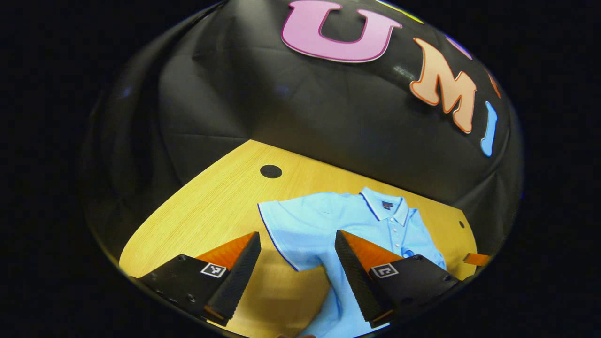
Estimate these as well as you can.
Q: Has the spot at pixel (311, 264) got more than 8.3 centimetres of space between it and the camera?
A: Yep
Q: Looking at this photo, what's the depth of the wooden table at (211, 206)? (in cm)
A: About 21.4 centimetres
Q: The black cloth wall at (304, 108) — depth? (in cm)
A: About 36.5 centimetres
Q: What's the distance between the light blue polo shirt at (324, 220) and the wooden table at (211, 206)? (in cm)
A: About 20.0 centimetres
